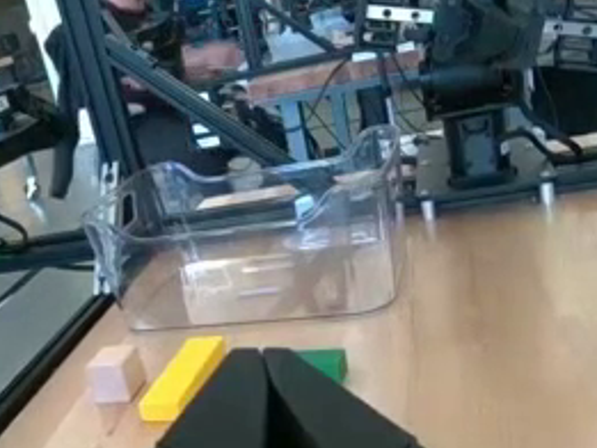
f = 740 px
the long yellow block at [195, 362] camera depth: 19.9 in
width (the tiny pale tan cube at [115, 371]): 1.6 in
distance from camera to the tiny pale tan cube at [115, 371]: 19.7 in
